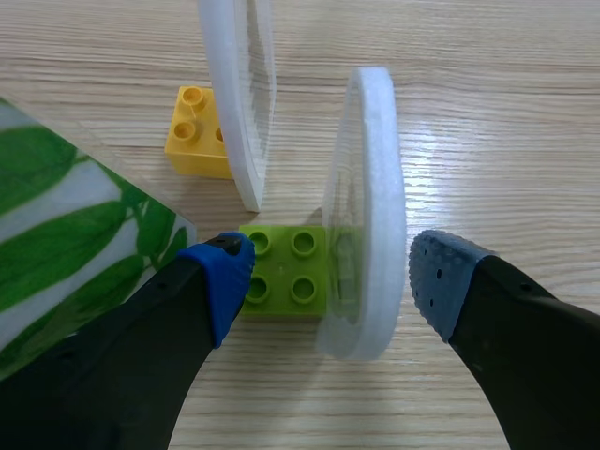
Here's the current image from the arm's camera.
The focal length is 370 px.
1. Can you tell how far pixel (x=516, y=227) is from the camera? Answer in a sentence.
From the look of it, pixel (x=516, y=227) is 16.3 cm from the camera.
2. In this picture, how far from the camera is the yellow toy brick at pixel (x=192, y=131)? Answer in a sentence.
The yellow toy brick at pixel (x=192, y=131) has a depth from the camera of 13.9 cm.
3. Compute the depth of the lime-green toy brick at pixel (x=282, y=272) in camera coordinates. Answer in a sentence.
Seen from the camera, the lime-green toy brick at pixel (x=282, y=272) lies at a depth of 13.5 cm.
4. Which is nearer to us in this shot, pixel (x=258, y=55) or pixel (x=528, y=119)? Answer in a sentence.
Looking at pixel (x=258, y=55) and pixel (x=528, y=119), what sits nearer the lens is pixel (x=258, y=55).
